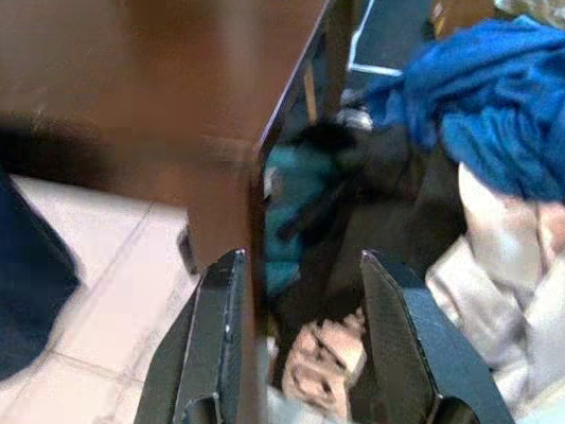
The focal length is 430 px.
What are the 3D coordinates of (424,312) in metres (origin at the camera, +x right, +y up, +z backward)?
(0.027, -0.019, -0.083)

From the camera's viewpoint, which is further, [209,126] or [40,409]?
[40,409]

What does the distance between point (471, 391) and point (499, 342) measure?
277mm

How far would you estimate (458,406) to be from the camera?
69mm

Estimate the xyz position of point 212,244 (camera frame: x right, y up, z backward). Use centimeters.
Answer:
(-5.2, -2.4, -32.3)

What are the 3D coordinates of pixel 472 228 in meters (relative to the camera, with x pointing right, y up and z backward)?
(0.133, -0.012, -0.311)

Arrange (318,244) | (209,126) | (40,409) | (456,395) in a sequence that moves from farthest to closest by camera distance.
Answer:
(40,409) → (318,244) → (209,126) → (456,395)

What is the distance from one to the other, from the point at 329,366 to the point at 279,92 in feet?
0.730

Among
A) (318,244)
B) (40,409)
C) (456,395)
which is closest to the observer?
(456,395)

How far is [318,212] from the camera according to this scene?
1.241 ft

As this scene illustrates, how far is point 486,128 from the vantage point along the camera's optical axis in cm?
32.6

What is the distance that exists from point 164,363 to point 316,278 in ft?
1.002

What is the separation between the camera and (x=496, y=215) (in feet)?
0.996

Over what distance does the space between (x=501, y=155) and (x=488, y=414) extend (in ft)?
0.937

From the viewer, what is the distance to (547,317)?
0.290 metres

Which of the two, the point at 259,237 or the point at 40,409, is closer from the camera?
the point at 259,237

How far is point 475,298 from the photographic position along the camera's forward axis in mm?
308

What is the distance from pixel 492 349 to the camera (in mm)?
313

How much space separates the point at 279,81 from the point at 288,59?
0.095ft

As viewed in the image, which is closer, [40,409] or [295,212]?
[295,212]

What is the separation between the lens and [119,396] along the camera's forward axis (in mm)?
777

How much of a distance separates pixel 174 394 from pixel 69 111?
25.7 cm

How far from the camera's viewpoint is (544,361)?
29.9 cm
